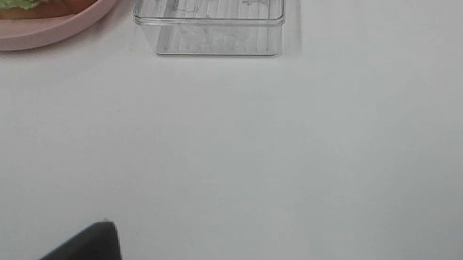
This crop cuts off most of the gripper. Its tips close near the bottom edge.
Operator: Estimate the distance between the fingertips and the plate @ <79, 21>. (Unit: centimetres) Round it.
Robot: 40 centimetres
